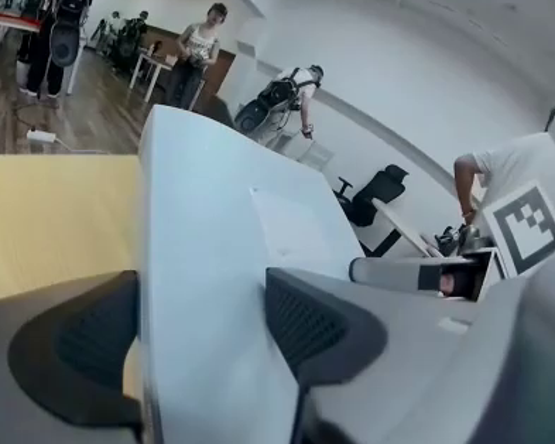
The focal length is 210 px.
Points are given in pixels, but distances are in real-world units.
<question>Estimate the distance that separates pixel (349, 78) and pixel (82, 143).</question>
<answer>Approx. 342 cm.</answer>
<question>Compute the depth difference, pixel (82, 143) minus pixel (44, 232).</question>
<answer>Approx. 105 cm.</answer>
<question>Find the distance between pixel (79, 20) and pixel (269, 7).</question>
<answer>Approx. 288 cm.</answer>
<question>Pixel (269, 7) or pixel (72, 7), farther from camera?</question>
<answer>Pixel (269, 7).</answer>
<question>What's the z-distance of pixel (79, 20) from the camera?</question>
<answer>Approx. 81 cm.</answer>
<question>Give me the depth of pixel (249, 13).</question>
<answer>Approx. 273 cm.</answer>
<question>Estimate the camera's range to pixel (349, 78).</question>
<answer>Approx. 269 cm.</answer>
